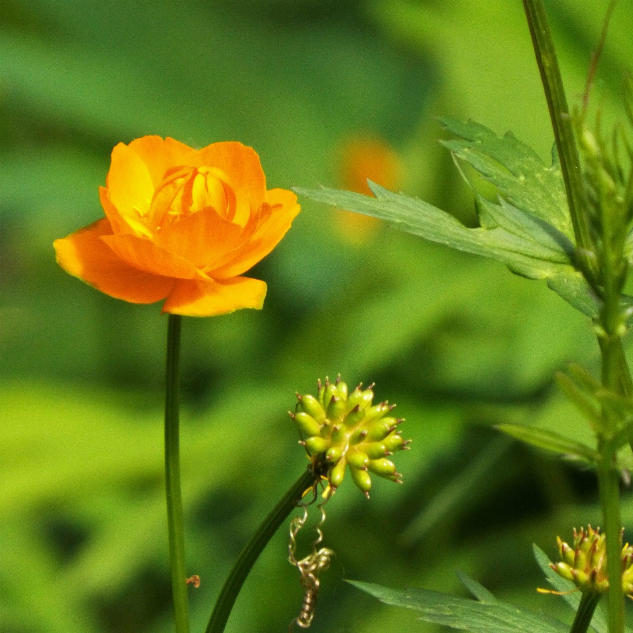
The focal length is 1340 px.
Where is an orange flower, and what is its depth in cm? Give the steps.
Position in the image: (181, 227)
Endpoints: (57, 252), (297, 204)
Size in the image = √((297 - 57)² + (252 - 204)²) = 245 px
Actual size ≈ 4.0 cm
Depth = focal length · actual size / size in the image = 1340 · 4.0 / 245 = 21.9 cm
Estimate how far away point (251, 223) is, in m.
0.215
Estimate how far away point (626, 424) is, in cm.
18.4
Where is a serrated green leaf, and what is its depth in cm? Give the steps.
Position in the image: (479, 237)
Endpoints: (294, 189), (598, 306)
Size in the image = √((598 - 294)² + (306 - 189)²) = 326 px
Actual size ≈ 5.7 cm
Depth = focal length · actual size / size in the image = 1340 · 5.7 / 326 = 23.4 cm
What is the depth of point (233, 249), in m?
0.212
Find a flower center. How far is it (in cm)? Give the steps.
Position in the image: (191, 195)
Endpoints: (150, 206), (231, 186)
Size in the image = √((231 - 150)² + (206 - 186)²) = 83 px
Actual size ≈ 1.4 cm
Depth = focal length · actual size / size in the image = 1340 · 1.4 / 83 = 22.6 cm
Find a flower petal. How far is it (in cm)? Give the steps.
Position in the image: (107, 266)
Endpoints: (56, 240), (163, 298)
Size in the image = √((163 - 56)² + (298 - 240)²) = 122 px
Actual size ≈ 2.0 cm
Depth = focal length · actual size / size in the image = 1340 · 2.0 / 122 = 22.0 cm
